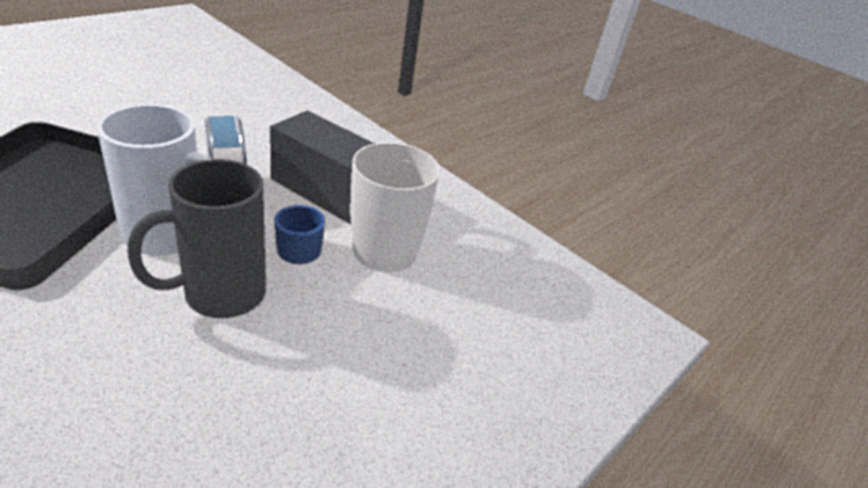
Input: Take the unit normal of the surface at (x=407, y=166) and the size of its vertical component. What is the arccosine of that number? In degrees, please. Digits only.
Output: 89
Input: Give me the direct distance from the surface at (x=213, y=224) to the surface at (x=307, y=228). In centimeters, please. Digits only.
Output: 15.4
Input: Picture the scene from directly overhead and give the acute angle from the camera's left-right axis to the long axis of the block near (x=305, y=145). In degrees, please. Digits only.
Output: 34
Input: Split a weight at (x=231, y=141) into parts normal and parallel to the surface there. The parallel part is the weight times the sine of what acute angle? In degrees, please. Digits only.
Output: 36
